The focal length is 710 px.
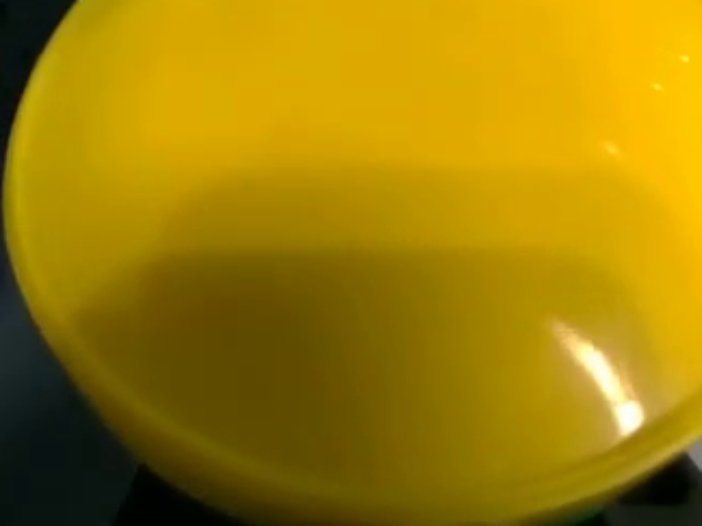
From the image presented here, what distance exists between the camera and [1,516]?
0.326m

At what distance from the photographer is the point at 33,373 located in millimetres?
378

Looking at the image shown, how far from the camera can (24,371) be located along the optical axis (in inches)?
14.93

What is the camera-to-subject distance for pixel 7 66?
0.366m

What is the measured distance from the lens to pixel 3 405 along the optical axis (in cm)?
36.6

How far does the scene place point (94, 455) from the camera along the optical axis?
342 millimetres
